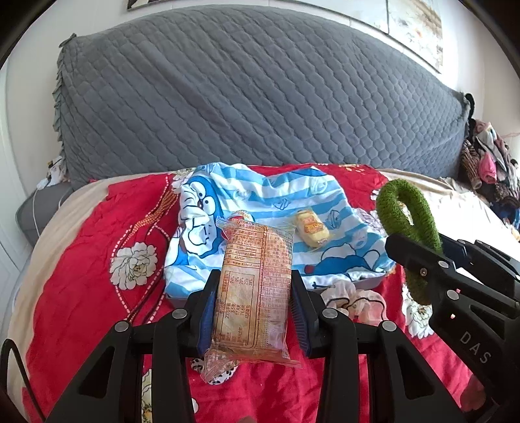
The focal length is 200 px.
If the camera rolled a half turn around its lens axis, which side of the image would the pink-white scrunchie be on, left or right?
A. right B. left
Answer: B.
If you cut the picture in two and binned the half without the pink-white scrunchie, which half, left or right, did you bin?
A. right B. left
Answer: B.
